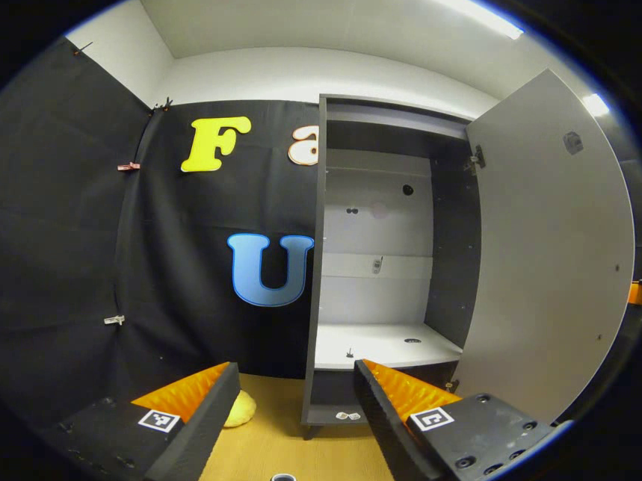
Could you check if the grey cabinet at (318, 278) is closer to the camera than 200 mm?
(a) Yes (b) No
b
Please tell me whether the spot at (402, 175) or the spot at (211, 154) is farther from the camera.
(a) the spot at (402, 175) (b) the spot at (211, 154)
b
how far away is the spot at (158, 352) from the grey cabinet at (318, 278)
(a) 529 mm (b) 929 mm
b
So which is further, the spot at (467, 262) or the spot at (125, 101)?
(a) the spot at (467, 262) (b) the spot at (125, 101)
b
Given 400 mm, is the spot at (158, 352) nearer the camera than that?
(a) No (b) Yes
a
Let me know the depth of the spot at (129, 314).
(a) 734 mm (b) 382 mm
a
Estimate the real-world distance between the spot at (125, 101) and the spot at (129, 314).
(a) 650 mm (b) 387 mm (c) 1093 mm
c
